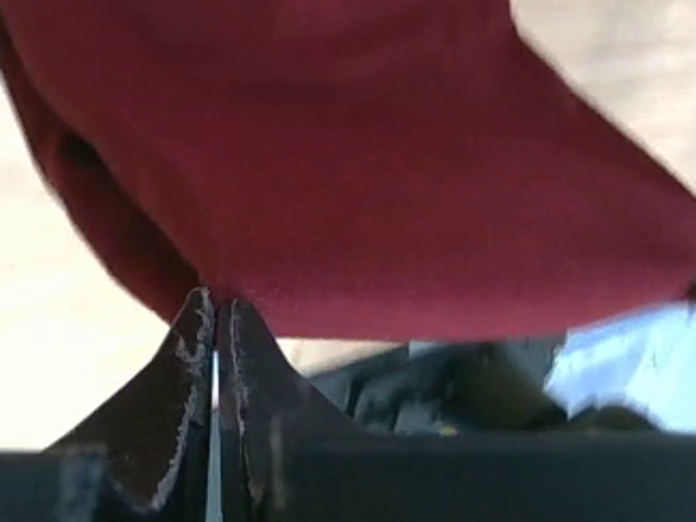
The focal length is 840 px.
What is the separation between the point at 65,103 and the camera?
0.703 feet

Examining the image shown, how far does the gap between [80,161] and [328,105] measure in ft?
0.305

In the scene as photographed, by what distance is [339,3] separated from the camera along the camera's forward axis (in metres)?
0.309

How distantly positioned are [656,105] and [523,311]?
0.345m

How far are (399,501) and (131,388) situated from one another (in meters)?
0.072

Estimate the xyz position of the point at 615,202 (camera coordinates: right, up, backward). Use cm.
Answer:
(8.9, 2.0, -29.6)

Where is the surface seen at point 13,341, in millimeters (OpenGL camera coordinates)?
(-138, -33, -334)

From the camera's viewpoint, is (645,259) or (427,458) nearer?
(427,458)

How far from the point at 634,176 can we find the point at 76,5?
0.654 ft

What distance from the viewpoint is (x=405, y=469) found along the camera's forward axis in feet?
0.115

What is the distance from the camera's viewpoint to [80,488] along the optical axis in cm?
3.4

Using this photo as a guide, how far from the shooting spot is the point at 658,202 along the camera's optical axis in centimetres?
30.8

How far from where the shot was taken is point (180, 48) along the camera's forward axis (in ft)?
0.876

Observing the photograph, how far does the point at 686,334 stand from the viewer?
808 mm

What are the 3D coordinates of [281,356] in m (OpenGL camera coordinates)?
(-0.009, -0.013, -0.117)

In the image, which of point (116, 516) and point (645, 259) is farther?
point (645, 259)

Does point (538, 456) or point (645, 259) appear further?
point (645, 259)

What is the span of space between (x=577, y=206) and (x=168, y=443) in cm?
22.3

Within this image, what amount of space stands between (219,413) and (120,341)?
29.1 cm

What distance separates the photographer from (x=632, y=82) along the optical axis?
0.521m

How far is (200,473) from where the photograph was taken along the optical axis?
74 millimetres
